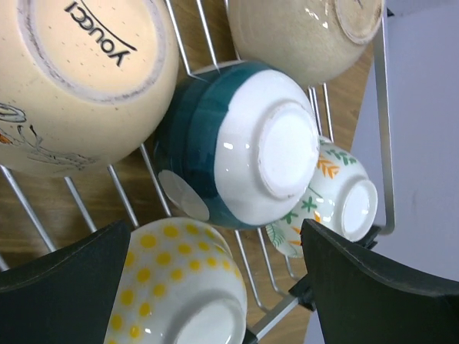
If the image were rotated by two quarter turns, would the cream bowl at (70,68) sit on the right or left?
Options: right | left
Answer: right
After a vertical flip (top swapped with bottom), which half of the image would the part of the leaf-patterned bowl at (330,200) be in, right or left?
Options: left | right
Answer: right
